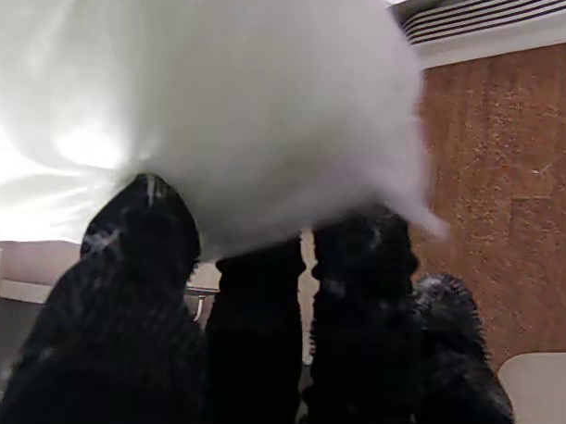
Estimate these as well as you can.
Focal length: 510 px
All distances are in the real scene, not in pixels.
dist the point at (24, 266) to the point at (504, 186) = 819 mm
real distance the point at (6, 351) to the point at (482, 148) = 848 mm
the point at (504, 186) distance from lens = 423 mm
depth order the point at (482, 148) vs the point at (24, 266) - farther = the point at (24, 266)
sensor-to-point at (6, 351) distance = 866 mm
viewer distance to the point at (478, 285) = 420 mm
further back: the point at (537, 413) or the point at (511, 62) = the point at (511, 62)
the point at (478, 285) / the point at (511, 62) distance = 186 mm
